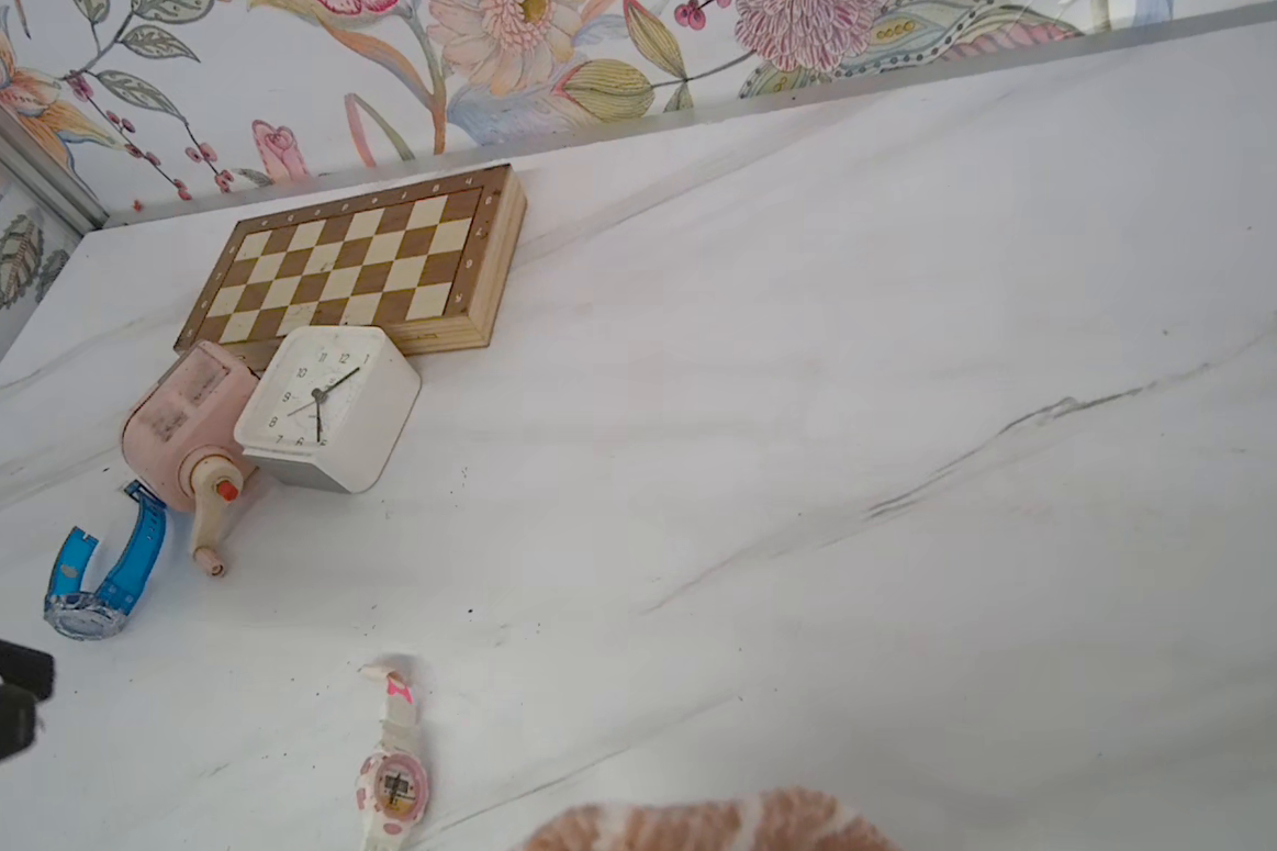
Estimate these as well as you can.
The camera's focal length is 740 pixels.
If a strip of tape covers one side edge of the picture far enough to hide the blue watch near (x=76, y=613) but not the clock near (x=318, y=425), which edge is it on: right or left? Left
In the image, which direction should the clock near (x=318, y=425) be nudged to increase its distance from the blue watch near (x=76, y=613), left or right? Right
